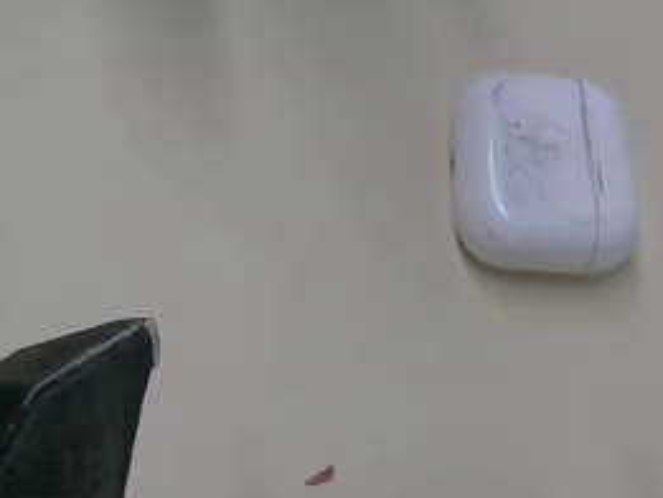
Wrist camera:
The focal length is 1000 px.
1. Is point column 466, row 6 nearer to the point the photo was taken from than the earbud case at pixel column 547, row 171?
No
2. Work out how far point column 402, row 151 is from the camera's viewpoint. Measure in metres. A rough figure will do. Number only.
0.24
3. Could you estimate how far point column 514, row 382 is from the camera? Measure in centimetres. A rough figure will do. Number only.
22
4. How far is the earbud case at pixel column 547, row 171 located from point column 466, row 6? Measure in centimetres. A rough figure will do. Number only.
6
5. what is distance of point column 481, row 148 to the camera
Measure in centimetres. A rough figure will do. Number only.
23
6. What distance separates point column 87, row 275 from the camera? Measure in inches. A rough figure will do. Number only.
9
